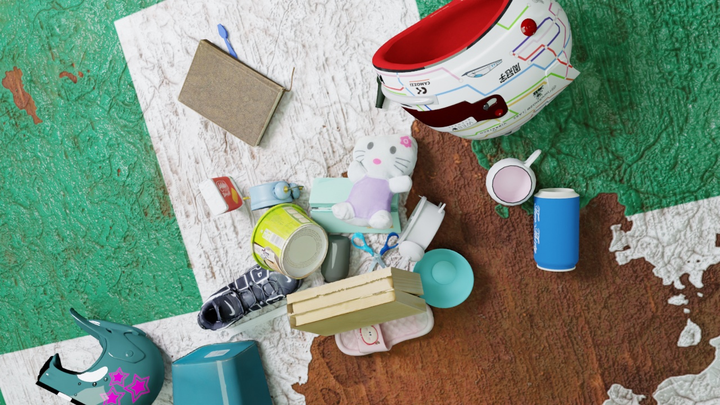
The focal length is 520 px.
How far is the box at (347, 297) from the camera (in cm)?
102.2
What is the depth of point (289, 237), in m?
0.99
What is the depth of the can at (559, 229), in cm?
96.6
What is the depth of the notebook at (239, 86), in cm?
108.8
